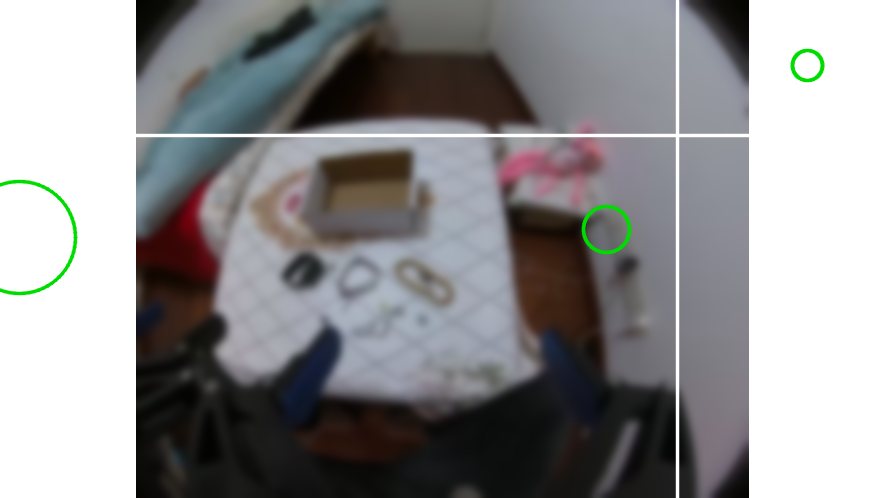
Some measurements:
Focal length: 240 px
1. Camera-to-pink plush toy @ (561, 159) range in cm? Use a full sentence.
The photo places the pink plush toy @ (561, 159) at a depth of 70.2cm.
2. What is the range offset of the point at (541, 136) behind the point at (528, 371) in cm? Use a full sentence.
Relative to the camera, the point at (541, 136) is deeper than the point at (528, 371) by 48.6cm.
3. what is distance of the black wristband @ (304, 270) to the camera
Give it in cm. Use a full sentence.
The photo places the black wristband @ (304, 270) at a depth of 30.5cm.
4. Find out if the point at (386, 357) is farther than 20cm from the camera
Yes.
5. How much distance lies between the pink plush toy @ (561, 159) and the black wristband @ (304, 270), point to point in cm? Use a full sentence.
In the real scene, the pink plush toy @ (561, 159) and the black wristband @ (304, 270) are separated by 83.0cm, point to point.
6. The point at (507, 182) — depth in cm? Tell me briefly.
The point at (507, 182) appears at a camera distance of 72.9cm.
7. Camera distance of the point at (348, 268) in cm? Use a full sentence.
From the look of it, the point at (348, 268) is 34.1cm from the camera.
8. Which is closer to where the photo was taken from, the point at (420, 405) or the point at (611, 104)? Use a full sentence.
Of the point at (420, 405) and the point at (611, 104), the shallower in depth is the point at (420, 405).
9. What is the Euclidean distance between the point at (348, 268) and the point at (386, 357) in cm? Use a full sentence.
Measured in 3D, the distance from the point at (348, 268) to the point at (386, 357) is 14.3cm.
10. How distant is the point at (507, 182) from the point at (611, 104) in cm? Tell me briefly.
The point at (611, 104) and the point at (507, 182) are 49.0cm apart.
